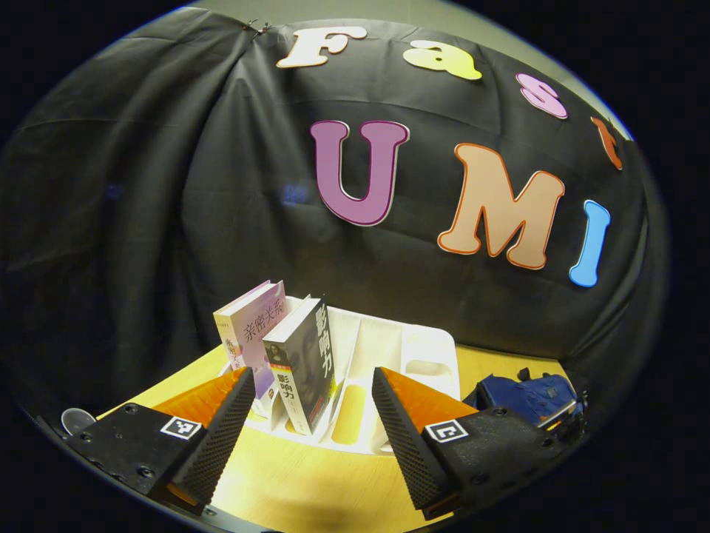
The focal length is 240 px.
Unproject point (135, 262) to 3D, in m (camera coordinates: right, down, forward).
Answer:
(-0.606, -0.018, 0.450)

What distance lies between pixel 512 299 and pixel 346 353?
0.503m

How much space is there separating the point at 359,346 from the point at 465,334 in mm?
391

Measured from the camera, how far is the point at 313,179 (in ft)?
1.979

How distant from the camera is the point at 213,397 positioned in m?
0.082

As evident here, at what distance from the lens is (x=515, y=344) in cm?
61.0

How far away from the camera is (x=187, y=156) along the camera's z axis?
51.4 cm

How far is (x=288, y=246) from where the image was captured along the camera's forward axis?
2.236 feet

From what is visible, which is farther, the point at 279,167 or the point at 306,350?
the point at 279,167

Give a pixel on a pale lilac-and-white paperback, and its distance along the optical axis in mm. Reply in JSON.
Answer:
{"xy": [250, 333], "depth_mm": 287}

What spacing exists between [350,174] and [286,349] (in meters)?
0.502

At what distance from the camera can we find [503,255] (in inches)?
20.78

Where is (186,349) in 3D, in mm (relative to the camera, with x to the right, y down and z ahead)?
(-591, 340, 641)

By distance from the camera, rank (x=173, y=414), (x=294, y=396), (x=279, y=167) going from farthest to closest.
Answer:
(x=279, y=167) → (x=294, y=396) → (x=173, y=414)

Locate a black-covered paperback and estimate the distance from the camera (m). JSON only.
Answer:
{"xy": [305, 363], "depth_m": 0.295}

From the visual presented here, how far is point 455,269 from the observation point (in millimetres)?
590

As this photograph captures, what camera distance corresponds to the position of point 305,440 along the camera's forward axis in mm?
288

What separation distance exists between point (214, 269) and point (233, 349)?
490mm

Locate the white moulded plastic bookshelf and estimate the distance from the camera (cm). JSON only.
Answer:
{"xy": [414, 348], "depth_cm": 37.5}

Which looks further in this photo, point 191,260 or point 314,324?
point 191,260
